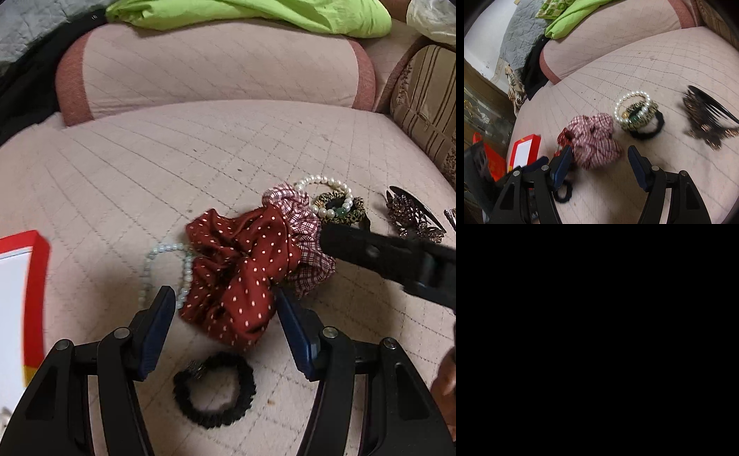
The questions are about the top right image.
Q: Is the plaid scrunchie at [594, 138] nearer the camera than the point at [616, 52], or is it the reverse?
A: the plaid scrunchie at [594, 138]
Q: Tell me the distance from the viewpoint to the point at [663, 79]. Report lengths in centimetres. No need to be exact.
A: approximately 16 cm
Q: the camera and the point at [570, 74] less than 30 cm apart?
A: nope
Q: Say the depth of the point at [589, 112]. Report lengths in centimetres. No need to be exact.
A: approximately 23 cm
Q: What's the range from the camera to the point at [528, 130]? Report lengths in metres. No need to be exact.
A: approximately 0.41 m
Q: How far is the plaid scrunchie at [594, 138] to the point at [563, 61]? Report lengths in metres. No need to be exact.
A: approximately 0.42 m
